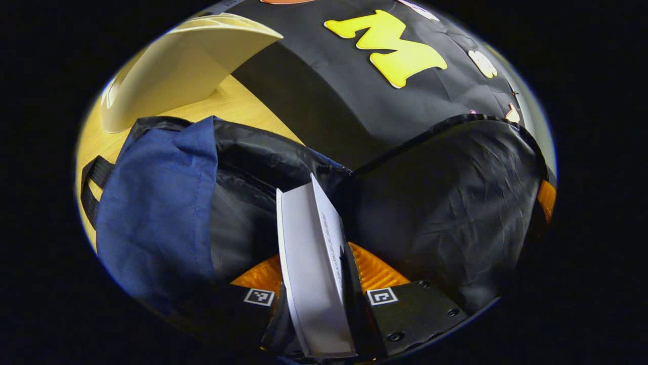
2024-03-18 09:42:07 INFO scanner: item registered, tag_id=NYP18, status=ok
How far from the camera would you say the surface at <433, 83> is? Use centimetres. 29.1 cm
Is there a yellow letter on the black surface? Yes, there is a yellow letter M on it.
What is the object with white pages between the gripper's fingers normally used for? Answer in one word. Reading
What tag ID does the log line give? The tag ID is NYP18.
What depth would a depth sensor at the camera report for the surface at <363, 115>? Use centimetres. 37.3 cm
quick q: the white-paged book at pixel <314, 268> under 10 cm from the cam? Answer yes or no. yes
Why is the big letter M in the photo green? The letter M is actually yellow, not green.
